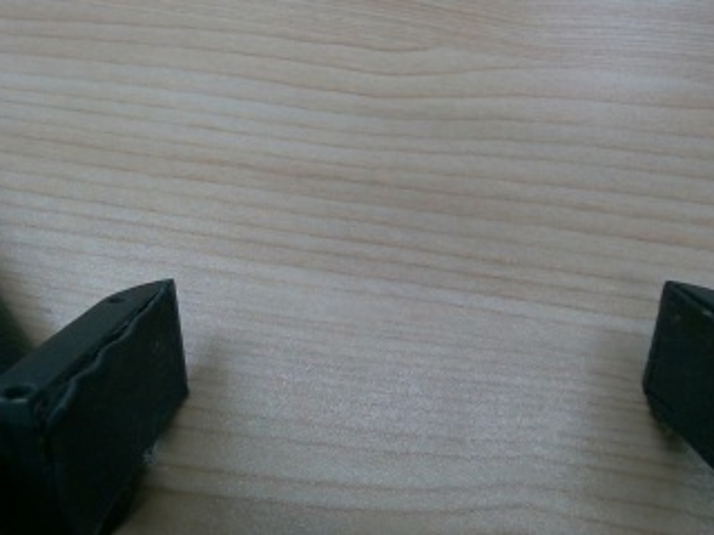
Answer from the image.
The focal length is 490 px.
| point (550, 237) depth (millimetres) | 109 |
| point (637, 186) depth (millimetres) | 114 |
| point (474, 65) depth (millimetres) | 135 |
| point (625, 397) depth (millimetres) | 92 |
